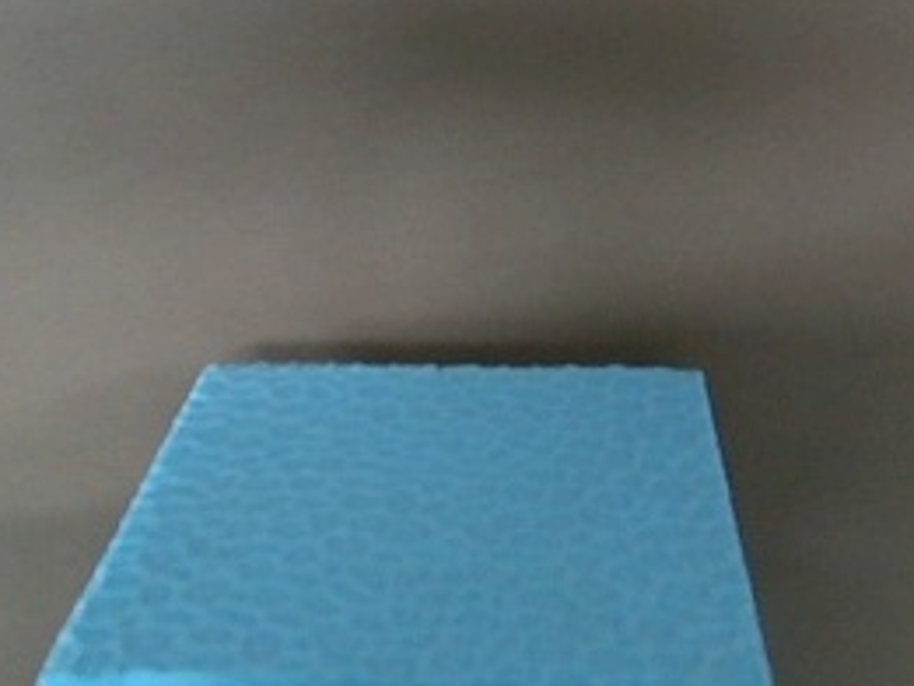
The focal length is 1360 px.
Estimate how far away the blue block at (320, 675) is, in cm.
11.1
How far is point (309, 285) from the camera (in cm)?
17.0
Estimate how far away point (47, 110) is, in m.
0.16
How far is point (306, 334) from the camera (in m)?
0.17
